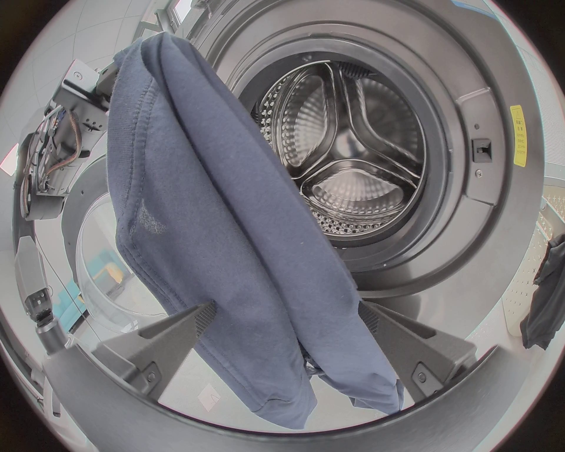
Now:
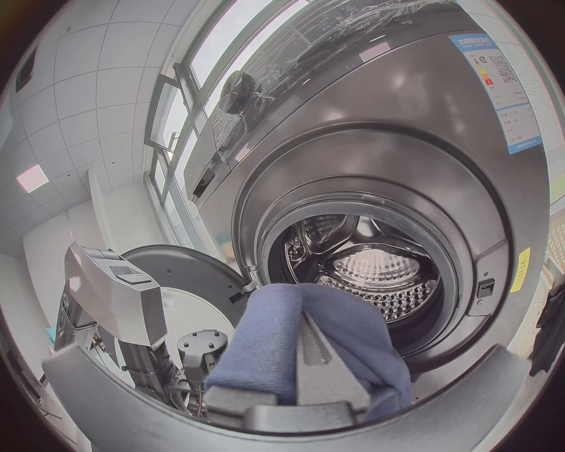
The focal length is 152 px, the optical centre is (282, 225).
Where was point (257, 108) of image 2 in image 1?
out of view
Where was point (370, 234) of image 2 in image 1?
[349, 153]
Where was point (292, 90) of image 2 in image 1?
out of view
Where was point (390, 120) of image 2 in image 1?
out of view
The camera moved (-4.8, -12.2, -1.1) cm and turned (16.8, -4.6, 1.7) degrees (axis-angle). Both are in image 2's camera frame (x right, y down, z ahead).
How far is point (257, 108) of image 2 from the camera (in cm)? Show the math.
Match in image 1: out of view, so can't triangulate
Depth by eye ≈ 15.0 cm
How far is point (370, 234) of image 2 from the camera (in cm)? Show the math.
Match in image 1: (349, 153)
Lens distortion: too large to triangulate
Depth by eye ≈ 41.4 cm
